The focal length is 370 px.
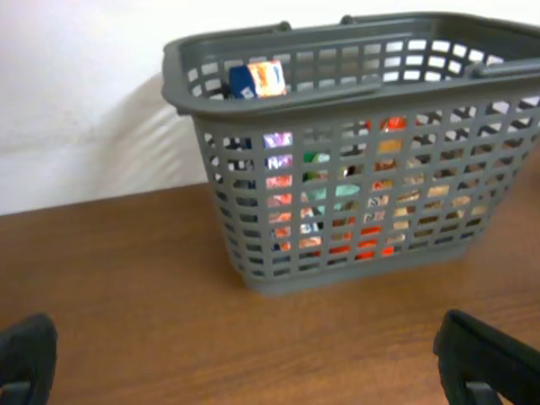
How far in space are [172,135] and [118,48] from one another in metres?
0.16

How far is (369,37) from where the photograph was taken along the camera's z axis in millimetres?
549

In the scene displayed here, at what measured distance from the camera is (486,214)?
467 mm

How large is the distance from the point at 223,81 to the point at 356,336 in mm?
388

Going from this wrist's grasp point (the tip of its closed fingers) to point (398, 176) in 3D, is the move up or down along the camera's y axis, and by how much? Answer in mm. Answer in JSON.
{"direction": "up", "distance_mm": 61}

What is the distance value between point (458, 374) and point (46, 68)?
64.6 centimetres

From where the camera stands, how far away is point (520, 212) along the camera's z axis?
1.964 ft

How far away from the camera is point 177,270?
52.1 centimetres

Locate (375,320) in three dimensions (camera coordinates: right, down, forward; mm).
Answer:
(126, 142, 442)

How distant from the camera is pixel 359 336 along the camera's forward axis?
0.42 meters

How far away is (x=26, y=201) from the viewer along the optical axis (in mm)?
655

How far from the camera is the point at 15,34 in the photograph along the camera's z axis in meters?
0.51

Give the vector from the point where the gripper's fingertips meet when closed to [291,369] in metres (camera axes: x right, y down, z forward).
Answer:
(0.027, 0.147, 0.299)

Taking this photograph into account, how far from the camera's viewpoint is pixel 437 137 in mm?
360

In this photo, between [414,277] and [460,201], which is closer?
[460,201]

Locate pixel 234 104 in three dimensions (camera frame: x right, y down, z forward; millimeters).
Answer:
(-27, -76, 281)

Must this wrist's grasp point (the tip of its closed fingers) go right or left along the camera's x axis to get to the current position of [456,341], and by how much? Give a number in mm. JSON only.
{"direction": "right", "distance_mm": 47}

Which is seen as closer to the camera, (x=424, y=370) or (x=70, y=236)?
(x=424, y=370)

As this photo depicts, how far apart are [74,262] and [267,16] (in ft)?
1.58

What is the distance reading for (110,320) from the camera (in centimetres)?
45.5

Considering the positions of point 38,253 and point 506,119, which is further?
point 38,253

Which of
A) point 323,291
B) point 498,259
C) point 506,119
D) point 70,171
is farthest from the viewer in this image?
point 70,171

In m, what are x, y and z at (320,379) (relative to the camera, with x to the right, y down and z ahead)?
(0.052, 0.187, 0.384)

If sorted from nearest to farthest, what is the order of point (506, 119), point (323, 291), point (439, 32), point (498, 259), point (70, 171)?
point (506, 119), point (323, 291), point (498, 259), point (439, 32), point (70, 171)

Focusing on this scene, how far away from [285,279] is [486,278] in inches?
10.64

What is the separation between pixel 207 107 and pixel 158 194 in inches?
17.53

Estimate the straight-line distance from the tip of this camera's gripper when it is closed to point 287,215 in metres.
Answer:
0.30
